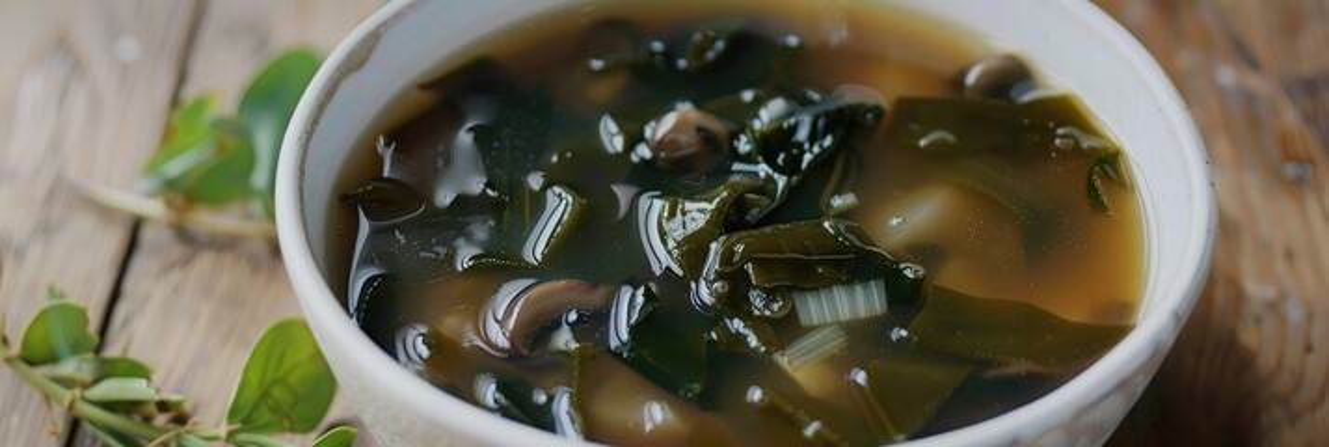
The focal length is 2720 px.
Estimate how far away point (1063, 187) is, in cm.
41.1
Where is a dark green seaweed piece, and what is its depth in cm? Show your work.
Pixel: (1009, 136)
Opposite edges: (892, 116), (1119, 157)
Span in the image = sqrt((1119 - 892)^2 + (157 - 116)^2) = 231 px
Actual span: about 3.6 cm
Distance = focal length * actual span / span in the image = 2720 * 3.6 / 231 = 42.4 cm
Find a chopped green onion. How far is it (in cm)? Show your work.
Pixel: (840, 302)
Opposite edges: (795, 310), (885, 295)
Span in the image = sqrt((885 - 795)^2 + (310 - 295)^2) = 91 px
Actual span: about 1.3 cm
Distance = focal length * actual span / span in the image = 2720 * 1.3 / 91 = 38.9 cm
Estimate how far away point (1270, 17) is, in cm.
50.2
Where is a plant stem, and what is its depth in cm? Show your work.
Pixel: (175, 216)
Opposite edges: (75, 187), (276, 235)
Span in the image = sqrt((276 - 75)^2 + (235 - 187)^2) = 207 px
Actual span: about 3.6 cm
Distance = focal length * actual span / span in the image = 2720 * 3.6 / 207 = 47.3 cm
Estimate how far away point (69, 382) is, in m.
0.44
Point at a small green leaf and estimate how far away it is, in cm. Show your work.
Pixel: (274, 114)
Opposite edges: (259, 209), (291, 51)
Span in the image = sqrt((291 - 259)^2 + (209 - 51)^2) = 161 px
Actual span: about 2.8 cm
Distance = focal length * actual span / span in the image = 2720 * 2.8 / 161 = 47.3 cm
